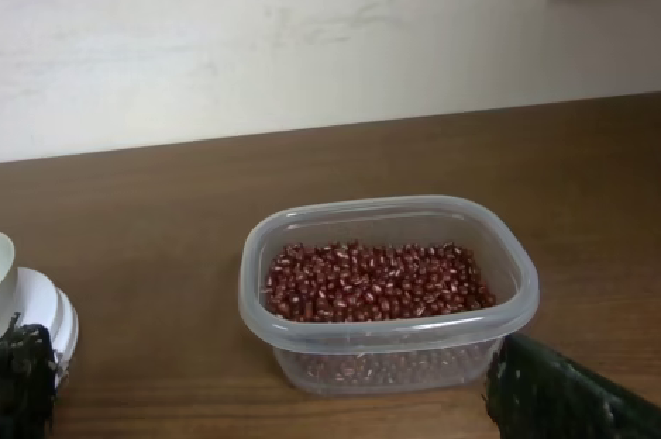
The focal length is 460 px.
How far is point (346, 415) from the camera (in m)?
0.261
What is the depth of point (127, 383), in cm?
29.7
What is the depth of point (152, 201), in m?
0.500
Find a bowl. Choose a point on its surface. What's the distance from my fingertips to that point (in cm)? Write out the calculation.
Where the fingertips would meet: pixel (278, 352), depth ≈ 9.5 cm
Bowl: pixel (400, 355), depth ≈ 23.9 cm
Ahead = object depth - fingertip depth = 23.9 - 9.5 = 14.4 cm
Right of the fingertips ≈ 6.4 cm
Down from the fingertips ≈ 5.4 cm
Total distance = √(ahead² + right² + down²) = √(14.4² + 6.4² + 5.4²) = 16.7 cm
